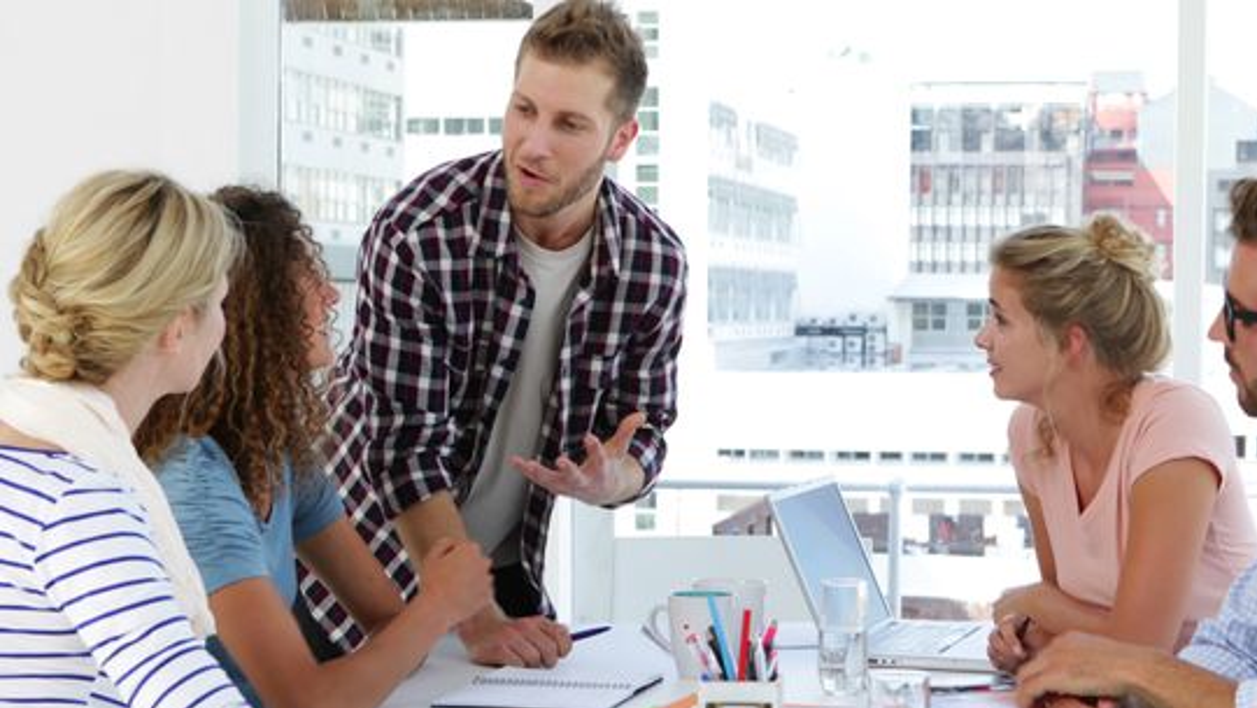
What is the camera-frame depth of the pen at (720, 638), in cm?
192.8
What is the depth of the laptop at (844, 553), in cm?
269.5
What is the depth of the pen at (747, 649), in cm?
194.5
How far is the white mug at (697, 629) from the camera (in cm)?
239.8
